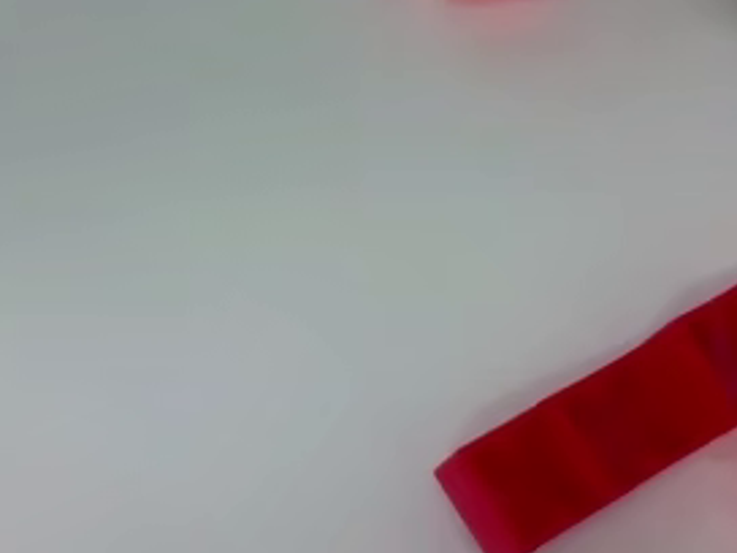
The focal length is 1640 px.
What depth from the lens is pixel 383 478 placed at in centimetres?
23.0

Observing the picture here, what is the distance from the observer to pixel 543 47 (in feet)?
0.81

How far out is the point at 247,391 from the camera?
232mm

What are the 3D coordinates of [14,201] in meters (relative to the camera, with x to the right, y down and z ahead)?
(-0.052, -0.011, 0.236)

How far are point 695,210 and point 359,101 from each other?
0.05m

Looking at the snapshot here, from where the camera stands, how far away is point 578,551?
229mm

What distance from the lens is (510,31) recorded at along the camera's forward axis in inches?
9.75

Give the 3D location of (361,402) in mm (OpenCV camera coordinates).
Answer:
(-1, 18, 232)

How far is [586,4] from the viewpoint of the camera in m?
0.25

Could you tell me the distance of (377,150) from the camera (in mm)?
242

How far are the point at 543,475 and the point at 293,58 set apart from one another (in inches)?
2.80

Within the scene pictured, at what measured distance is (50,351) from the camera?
231 millimetres

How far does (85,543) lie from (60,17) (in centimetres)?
7.8

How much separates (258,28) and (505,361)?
62 mm

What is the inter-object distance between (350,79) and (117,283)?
46 millimetres

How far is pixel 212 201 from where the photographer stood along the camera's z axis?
0.24 m

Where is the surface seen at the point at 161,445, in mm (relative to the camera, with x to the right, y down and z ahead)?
(-29, 24, 229)

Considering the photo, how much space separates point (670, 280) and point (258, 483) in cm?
6.5
